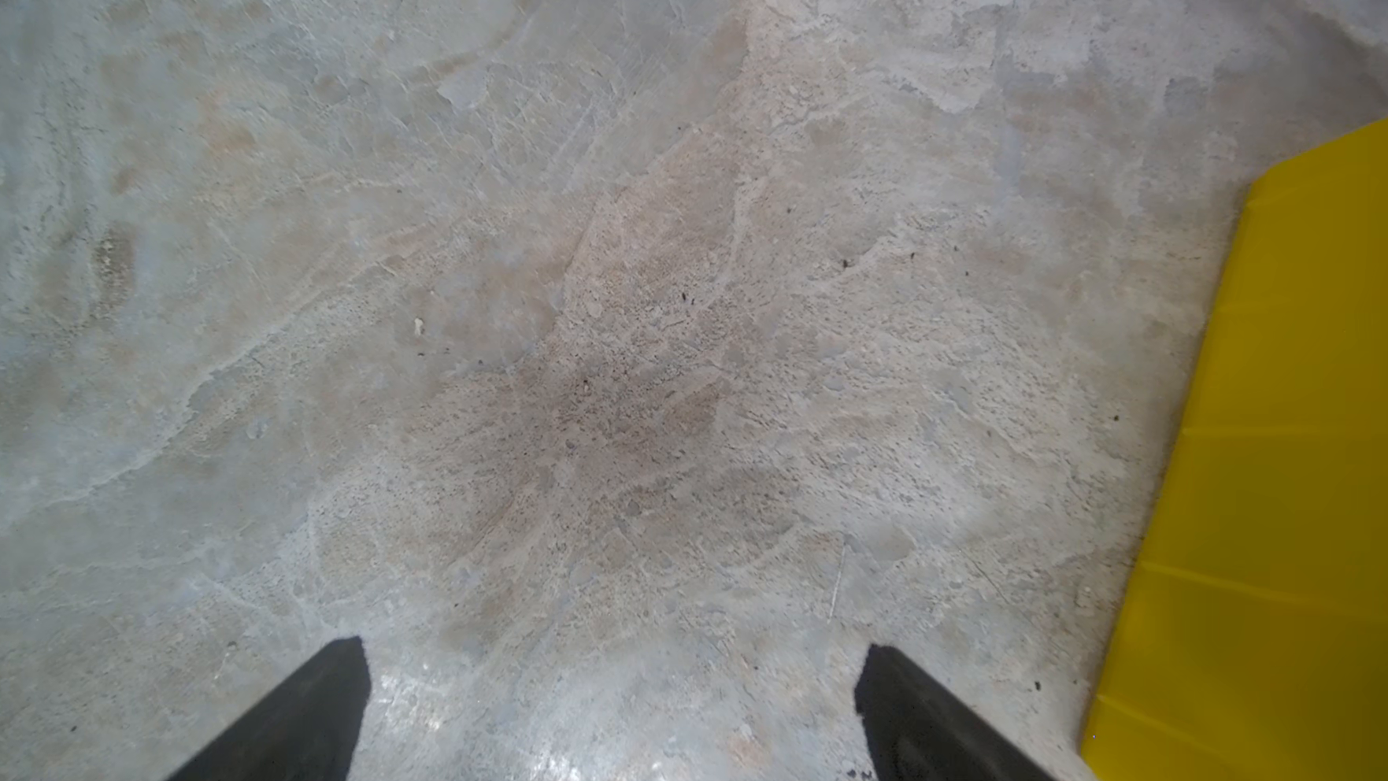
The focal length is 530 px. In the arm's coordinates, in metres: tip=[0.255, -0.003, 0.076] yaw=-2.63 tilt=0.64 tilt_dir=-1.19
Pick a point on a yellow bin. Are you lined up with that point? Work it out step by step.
Yellow bin: at (1246, 691)
Where the gripper would land if lowered straight down: (598, 566)
Offset right in the picture ~ 0.167 m
Offset up in the picture ~ -0.026 m
Picture right, in the arm's axes = (cos(yaw), sin(yaw)) = (cos(-2.63), sin(-2.63)) = (-0.872, -0.490)
Picture up, in the arm's axes = (-sin(yaw), cos(yaw)) = (0.490, -0.872)
Move = offset right * picture right + offset up * picture up = 0.167 * (-0.872, -0.490) + (-0.026) * (0.490, -0.872) = (-0.158, -0.059) m
Goal = tip + move = (0.255, -0.003) + (-0.158, -0.059) = (0.097, -0.062) m
Length of the move = sqrt((-0.158)**2 + (-0.059)**2) = 0.169 m
Lined up (within 0.02 m)? 0.169 >= 0.02, so no
